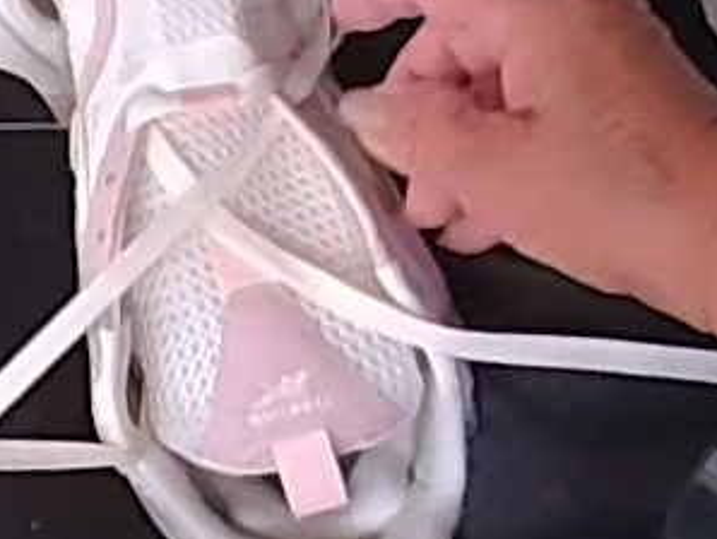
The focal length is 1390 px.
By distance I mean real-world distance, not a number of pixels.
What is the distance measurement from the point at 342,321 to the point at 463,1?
0.091 meters

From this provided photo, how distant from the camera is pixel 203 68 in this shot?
0.376m

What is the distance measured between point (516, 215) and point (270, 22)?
0.376 ft

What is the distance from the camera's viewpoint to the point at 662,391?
1.137 feet

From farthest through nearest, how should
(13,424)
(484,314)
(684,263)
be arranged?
1. (484,314)
2. (13,424)
3. (684,263)

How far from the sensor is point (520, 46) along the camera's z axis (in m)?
0.318

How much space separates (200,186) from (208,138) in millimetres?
14

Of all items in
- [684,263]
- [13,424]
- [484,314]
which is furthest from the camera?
[484,314]

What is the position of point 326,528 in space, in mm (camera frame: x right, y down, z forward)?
(-10, 74, 403)

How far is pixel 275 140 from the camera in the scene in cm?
37.6

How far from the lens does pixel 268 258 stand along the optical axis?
366mm

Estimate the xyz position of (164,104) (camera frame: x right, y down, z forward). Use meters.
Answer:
(-0.052, -0.044, 0.370)

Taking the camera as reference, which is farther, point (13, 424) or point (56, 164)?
point (56, 164)

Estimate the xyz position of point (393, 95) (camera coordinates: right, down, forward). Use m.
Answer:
(0.009, -0.044, 0.348)

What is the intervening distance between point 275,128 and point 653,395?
0.396 feet

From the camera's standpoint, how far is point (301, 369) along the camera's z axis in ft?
1.192

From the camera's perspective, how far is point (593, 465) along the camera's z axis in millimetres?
357

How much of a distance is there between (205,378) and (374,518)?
73 millimetres

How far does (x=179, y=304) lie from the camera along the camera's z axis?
1.198 ft

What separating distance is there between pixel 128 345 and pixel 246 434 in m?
0.039

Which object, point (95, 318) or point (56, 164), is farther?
point (56, 164)

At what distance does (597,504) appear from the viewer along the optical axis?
35.4 cm
